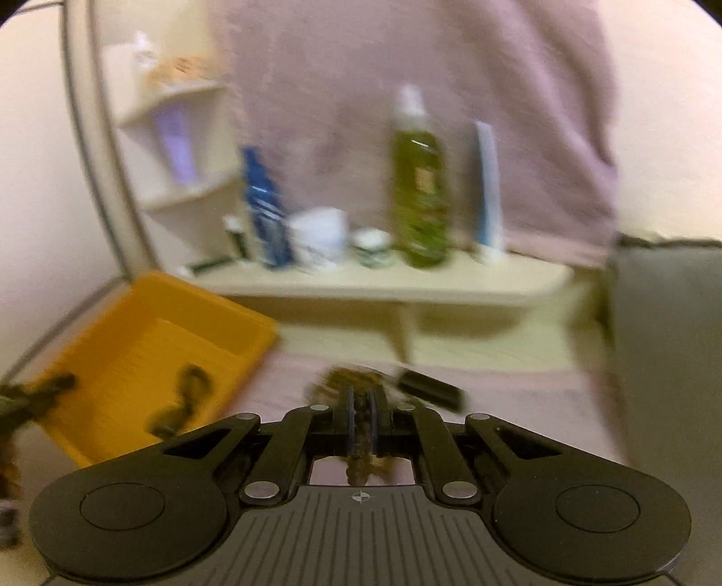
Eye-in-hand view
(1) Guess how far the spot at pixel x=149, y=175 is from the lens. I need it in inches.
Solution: 15.1 inches, roughly.
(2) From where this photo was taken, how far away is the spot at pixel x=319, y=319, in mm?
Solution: Around 480 millimeters.
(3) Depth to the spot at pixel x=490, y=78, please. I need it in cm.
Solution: The depth is 24.1 centimeters.
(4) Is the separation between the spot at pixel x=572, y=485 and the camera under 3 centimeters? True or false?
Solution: False.
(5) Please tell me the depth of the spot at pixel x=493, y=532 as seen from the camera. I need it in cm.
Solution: 4.4 centimeters from the camera.
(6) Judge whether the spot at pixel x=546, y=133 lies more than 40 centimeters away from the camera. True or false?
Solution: False.
